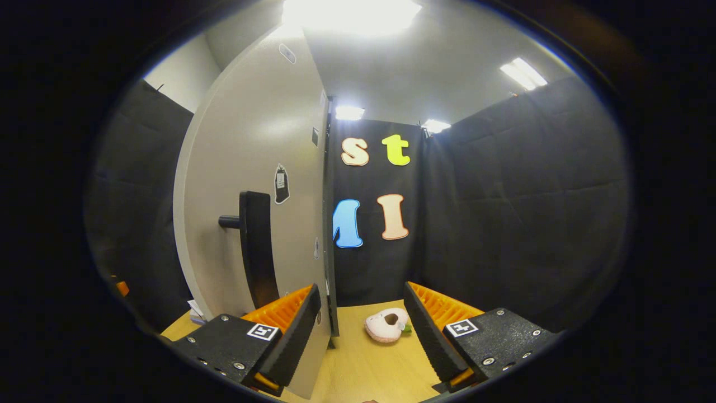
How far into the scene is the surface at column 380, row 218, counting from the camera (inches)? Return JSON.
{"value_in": 41.2}
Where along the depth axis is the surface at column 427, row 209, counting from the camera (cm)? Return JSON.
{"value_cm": 109.8}
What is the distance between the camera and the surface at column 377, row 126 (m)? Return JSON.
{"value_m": 1.214}
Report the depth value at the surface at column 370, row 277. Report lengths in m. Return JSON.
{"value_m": 0.966}
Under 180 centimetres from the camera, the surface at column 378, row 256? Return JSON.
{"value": true}
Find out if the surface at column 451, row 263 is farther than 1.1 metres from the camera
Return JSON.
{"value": false}
